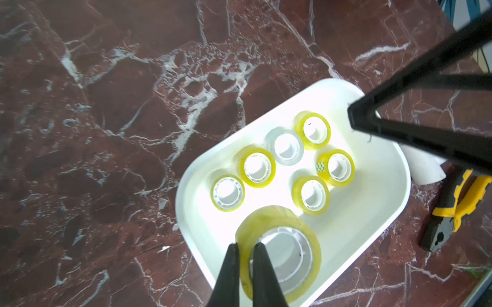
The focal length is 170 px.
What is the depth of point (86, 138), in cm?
21.0
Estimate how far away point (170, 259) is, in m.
0.20
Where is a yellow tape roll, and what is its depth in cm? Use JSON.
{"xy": [313, 125], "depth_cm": 25.4}
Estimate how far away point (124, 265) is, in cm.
19.6
